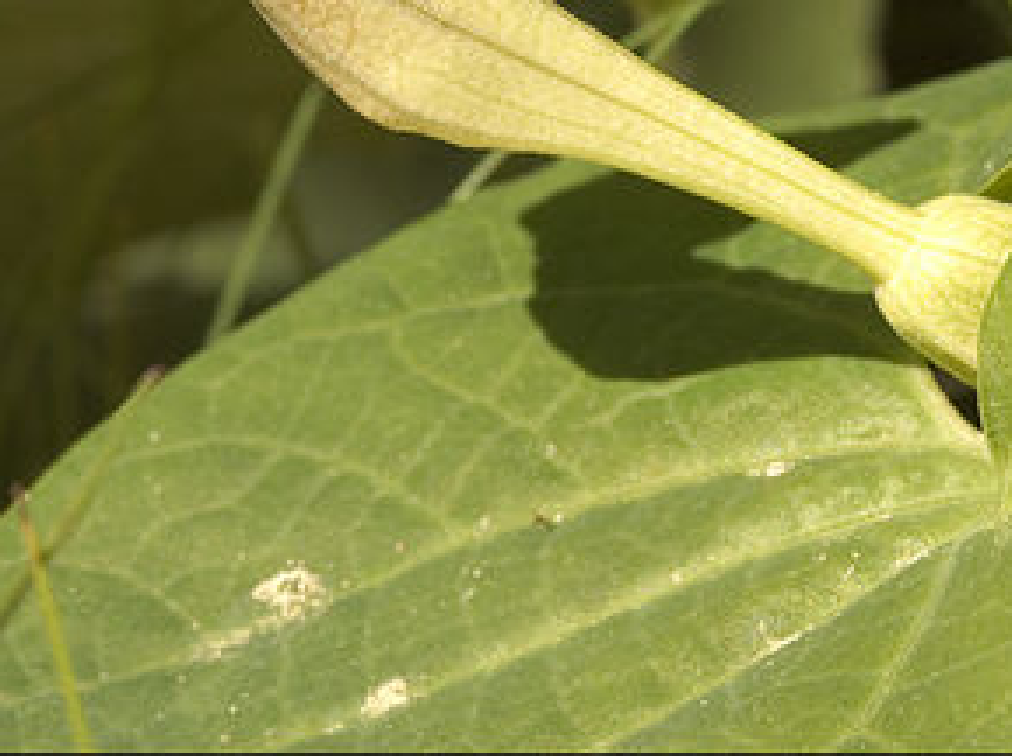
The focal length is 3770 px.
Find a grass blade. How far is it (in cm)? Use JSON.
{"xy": [264, 208], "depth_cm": 15.8}
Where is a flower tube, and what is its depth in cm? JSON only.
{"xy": [467, 1], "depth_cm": 12.3}
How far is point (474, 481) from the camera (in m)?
0.129
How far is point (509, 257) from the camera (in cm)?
14.0
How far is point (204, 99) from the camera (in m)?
0.203
